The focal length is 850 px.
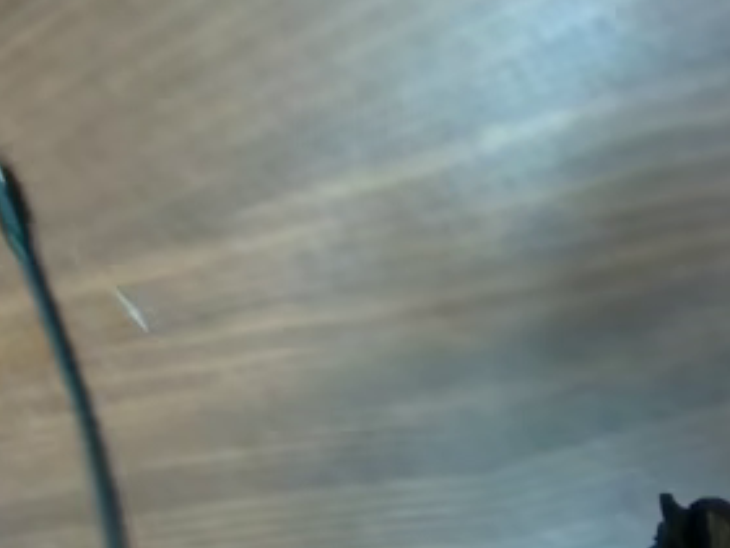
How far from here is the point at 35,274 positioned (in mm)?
273

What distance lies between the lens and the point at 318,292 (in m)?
0.251

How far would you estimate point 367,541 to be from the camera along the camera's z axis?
26.0cm

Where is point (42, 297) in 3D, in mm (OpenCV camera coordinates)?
(-108, 8, 274)

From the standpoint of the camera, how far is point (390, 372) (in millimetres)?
249

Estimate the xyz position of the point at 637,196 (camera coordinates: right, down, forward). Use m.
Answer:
(0.070, -0.020, 0.225)

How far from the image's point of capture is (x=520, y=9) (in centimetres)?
22.4

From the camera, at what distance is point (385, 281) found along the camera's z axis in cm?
24.5

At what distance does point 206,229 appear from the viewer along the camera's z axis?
25.6cm

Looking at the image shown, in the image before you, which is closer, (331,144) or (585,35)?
(585,35)

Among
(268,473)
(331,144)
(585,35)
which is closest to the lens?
(585,35)

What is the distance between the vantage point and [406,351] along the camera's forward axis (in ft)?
0.811

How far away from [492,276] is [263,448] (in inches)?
3.51

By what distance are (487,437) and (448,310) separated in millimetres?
38

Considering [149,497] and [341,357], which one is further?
[149,497]

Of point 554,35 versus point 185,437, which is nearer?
point 554,35

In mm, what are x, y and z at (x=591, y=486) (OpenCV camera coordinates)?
(61, 58, 241)

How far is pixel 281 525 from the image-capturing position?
267 mm

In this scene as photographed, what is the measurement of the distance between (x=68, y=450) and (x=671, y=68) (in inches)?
8.65

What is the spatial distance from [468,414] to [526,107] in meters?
0.087

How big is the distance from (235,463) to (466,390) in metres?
0.078

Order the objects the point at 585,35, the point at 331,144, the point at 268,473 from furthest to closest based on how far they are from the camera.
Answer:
the point at 268,473, the point at 331,144, the point at 585,35

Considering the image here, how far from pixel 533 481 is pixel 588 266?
6.3cm
